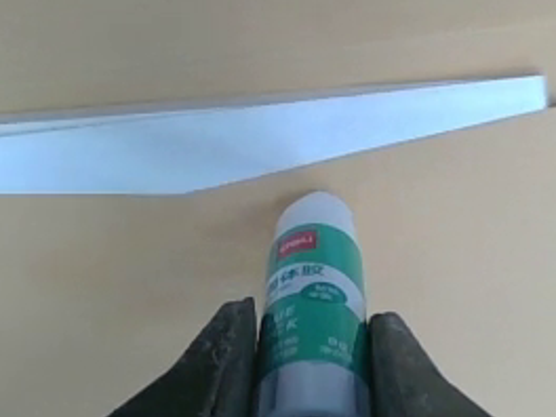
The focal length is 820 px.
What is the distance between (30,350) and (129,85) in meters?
0.067

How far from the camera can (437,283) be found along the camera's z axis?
189 millimetres

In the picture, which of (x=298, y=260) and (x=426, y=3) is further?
(x=426, y=3)

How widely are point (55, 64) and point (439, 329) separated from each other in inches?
4.17

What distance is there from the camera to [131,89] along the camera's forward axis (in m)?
0.185

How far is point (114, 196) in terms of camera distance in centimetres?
18.9

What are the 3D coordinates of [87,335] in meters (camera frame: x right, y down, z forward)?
(-0.044, 0.030, 0.196)

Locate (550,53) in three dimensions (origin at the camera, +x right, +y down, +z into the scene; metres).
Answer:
(0.061, -0.034, 0.180)

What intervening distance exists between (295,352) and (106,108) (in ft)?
0.283

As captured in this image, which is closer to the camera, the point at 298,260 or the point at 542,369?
the point at 298,260

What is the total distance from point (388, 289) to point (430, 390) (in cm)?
8.9

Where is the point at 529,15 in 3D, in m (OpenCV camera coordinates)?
(0.056, -0.043, 0.179)

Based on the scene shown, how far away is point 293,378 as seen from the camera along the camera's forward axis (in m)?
0.119

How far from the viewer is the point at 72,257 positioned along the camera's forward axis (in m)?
0.192

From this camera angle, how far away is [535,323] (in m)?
0.190

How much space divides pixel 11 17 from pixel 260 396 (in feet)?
0.356

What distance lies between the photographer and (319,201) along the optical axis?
177 millimetres

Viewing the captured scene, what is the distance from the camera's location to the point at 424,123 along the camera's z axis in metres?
0.183

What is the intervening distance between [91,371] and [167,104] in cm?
6.6

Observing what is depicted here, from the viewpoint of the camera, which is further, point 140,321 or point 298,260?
point 140,321

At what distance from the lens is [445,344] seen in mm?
192
